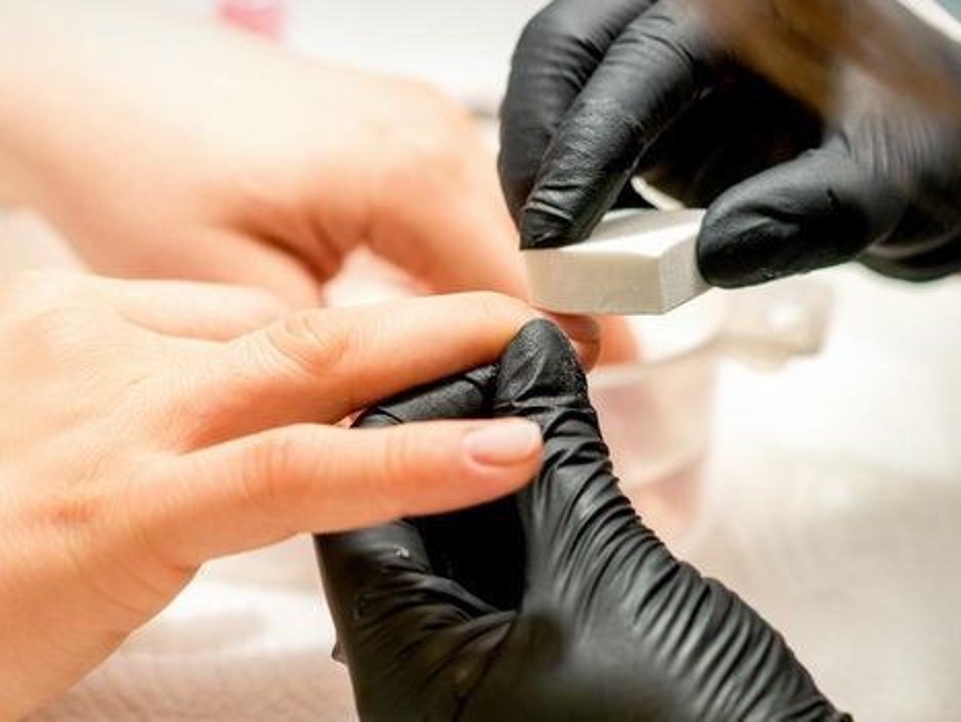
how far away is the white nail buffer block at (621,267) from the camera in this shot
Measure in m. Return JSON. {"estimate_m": 0.389}
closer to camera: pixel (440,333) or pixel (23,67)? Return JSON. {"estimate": "pixel (440,333)"}
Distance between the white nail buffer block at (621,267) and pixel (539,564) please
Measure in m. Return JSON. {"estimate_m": 0.060}
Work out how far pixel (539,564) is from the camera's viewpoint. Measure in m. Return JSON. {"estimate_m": 0.361}
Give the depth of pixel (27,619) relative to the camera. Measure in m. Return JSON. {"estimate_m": 0.390}
